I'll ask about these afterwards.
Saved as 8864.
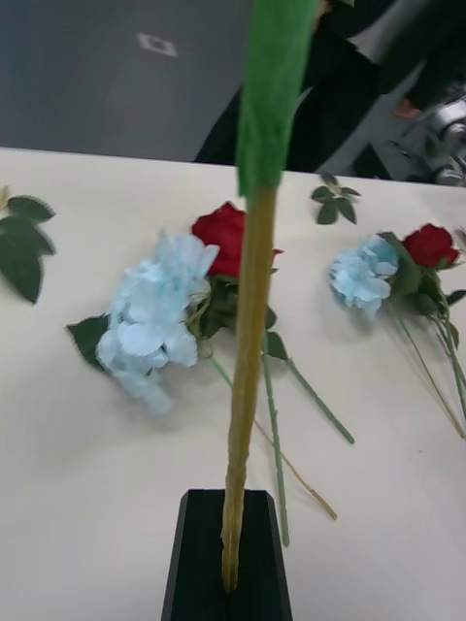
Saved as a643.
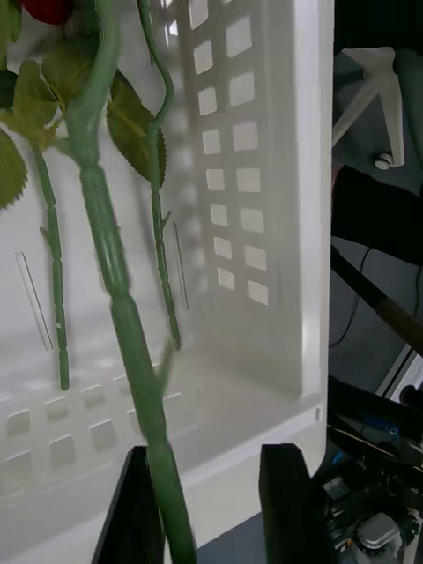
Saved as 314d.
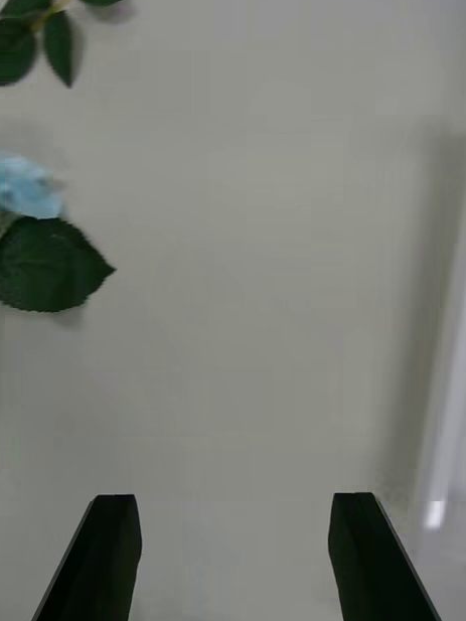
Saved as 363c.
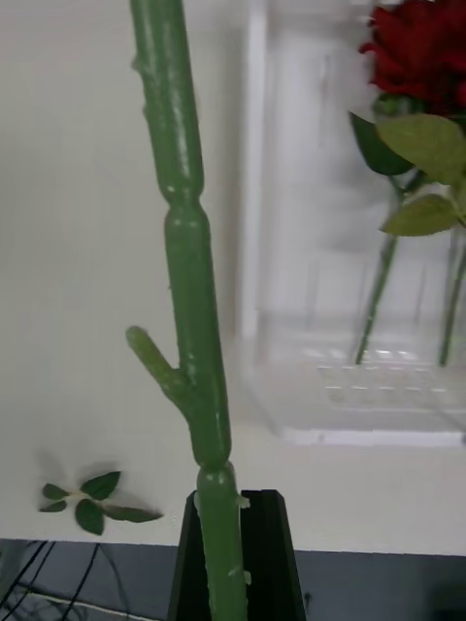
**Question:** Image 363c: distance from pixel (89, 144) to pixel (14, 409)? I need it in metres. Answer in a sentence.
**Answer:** Pixel (14, 409) lies at a distance from pixel (89, 144) of about 0.307 m.

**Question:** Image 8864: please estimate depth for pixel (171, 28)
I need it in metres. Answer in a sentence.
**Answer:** Looking through the camera, pixel (171, 28) is about 2.442 m away.

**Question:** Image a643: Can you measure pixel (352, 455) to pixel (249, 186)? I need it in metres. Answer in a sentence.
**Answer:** The straight-line distance between pixel (352, 455) and pixel (249, 186) is 0.532 m.

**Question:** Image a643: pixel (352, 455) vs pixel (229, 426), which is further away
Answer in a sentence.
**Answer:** Checking pixel (352, 455) against pixel (229, 426), the farther from the camera turns out to be pixel (352, 455).

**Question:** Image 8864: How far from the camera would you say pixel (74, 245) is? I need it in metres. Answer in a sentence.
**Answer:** The distance between the camera and pixel (74, 245) comes out to 0.403 m.

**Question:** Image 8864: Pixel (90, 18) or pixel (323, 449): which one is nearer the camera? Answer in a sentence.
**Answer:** Looking at pixel (90, 18) and pixel (323, 449), the camera sits closer to pixel (323, 449).

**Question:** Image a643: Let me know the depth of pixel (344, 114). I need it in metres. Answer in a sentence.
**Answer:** In camera coordinates, pixel (344, 114) has a depth of 1.071 m.

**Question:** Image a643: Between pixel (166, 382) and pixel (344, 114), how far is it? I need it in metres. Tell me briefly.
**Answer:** Straight-line distance, pixel (344, 114) to pixel (166, 382): 1.107 m.

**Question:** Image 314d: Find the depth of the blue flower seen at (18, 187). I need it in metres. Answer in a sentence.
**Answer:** The distance between the lens and the blue flower seen at (18, 187) is 0.329 m.

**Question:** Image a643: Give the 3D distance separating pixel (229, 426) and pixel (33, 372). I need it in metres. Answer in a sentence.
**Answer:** The actual distance between pixel (229, 426) and pixel (33, 372) is close to 0.144 m.

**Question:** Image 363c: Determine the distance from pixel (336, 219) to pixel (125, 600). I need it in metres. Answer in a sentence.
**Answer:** The distance separating pixel (336, 219) and pixel (125, 600) is roughly 1.775 m.

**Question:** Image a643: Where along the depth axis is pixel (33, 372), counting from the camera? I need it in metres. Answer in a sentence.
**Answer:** Pixel (33, 372) appears at a camera distance of 0.248 m.

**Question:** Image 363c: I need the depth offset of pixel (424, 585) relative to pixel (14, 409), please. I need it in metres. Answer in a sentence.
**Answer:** From the camera, pixel (424, 585) is more distant than pixel (14, 409) by 1.036 m.

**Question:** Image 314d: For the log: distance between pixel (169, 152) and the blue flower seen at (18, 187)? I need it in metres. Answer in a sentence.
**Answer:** From pixel (169, 152) to the blue flower seen at (18, 187) it is 0.132 m.

